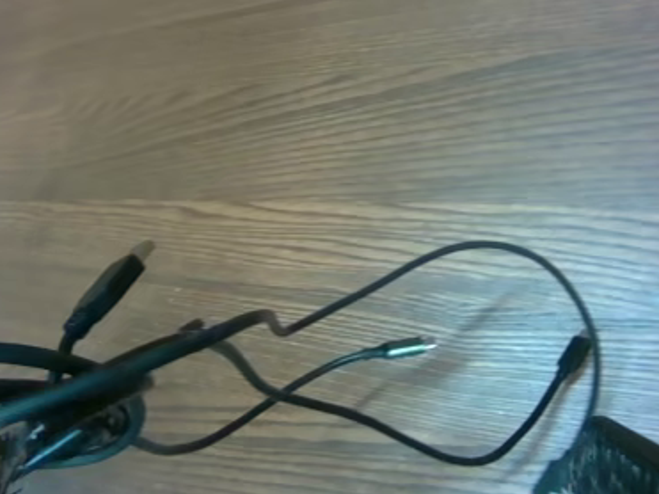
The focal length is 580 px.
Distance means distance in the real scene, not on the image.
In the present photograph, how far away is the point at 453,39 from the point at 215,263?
0.897ft

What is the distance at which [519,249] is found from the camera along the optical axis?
0.40 meters

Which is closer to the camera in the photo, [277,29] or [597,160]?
[597,160]

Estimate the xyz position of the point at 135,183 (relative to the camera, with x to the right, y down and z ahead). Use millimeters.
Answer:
(-198, -64, 576)

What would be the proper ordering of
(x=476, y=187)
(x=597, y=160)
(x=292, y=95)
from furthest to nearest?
(x=292, y=95), (x=476, y=187), (x=597, y=160)

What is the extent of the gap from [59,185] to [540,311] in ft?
1.68

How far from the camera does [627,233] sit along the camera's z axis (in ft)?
1.23

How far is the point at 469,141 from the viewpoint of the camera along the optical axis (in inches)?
17.26

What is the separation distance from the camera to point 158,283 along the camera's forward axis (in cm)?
52.5

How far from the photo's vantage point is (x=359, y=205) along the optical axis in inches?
18.19

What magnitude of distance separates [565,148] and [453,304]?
133 millimetres

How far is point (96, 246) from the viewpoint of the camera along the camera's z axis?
57.4 cm

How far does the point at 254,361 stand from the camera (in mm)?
460

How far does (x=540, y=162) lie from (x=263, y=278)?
0.23m

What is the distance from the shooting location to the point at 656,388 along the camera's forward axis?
0.35 m

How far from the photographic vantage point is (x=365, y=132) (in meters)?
0.48

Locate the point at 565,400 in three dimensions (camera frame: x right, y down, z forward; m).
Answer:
(0.144, 0.094, 0.363)

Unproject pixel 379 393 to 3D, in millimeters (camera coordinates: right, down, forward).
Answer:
(34, 103, 412)

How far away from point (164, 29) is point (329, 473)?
49.3cm

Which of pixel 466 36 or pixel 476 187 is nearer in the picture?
pixel 476 187

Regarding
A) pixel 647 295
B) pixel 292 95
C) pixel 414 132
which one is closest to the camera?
pixel 647 295

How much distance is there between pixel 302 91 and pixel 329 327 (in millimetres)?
218

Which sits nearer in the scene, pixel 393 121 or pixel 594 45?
pixel 594 45
